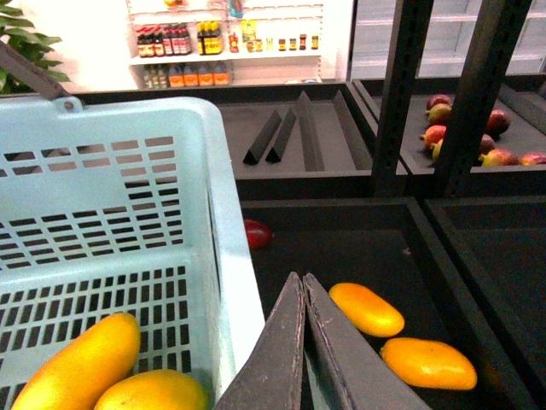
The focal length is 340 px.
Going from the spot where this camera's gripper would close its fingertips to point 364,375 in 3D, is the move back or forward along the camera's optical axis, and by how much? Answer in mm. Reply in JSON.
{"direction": "back", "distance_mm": 37}

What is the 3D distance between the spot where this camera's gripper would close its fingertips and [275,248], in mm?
626

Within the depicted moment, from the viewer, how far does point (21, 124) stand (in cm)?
28.6

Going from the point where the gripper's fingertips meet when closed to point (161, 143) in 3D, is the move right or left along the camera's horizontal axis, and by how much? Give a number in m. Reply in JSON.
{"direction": "left", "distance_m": 0.117}

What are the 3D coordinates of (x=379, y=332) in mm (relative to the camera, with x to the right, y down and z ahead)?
(164, 191, 523)

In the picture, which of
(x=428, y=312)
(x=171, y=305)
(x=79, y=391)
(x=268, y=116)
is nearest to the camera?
(x=79, y=391)

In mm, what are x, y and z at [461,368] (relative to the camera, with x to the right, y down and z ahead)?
(257, 217, 458)

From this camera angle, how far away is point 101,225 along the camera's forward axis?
37.1cm

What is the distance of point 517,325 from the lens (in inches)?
19.61

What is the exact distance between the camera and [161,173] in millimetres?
339

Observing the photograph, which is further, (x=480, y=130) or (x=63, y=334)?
(x=480, y=130)

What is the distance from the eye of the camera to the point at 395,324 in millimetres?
521

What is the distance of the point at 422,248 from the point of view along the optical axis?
0.66 metres

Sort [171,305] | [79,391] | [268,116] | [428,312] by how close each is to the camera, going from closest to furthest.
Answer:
[79,391] < [171,305] < [428,312] < [268,116]

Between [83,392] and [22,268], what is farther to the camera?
[22,268]

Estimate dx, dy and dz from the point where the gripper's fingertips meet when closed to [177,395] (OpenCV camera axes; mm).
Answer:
(-87, 130, 176)

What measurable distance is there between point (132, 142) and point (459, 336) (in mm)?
533

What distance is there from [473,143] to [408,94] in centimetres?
18.3

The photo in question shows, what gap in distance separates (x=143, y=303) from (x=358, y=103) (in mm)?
1035

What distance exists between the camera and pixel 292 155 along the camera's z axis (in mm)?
1051

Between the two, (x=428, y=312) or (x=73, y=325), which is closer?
(x=73, y=325)

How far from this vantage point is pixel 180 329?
364mm

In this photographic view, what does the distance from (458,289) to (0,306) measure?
2.069 feet

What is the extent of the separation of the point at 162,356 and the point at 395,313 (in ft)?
1.18

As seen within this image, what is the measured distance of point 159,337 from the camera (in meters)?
0.36

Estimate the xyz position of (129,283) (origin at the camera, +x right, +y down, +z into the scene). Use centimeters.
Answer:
(-16.9, 8.7, 39.6)
